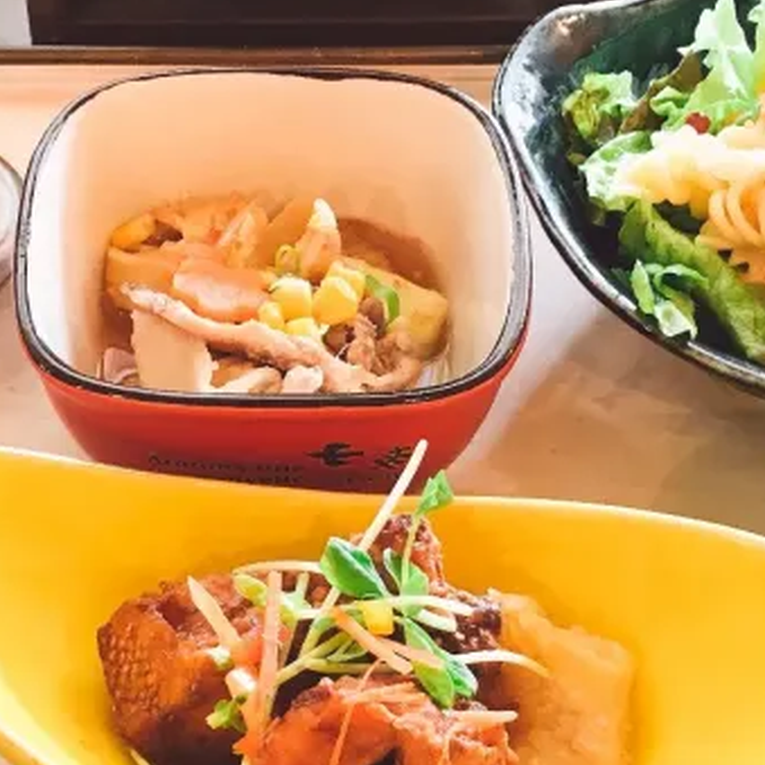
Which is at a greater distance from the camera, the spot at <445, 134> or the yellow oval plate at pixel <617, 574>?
the spot at <445, 134>
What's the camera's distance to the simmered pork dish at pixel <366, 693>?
33 centimeters
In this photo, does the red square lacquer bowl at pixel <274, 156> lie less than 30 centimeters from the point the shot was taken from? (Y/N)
N
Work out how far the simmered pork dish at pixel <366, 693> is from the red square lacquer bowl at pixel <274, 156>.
15 centimeters
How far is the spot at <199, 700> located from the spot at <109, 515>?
5 centimeters
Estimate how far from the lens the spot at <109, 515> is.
36 centimeters
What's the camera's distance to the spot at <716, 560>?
34 centimeters
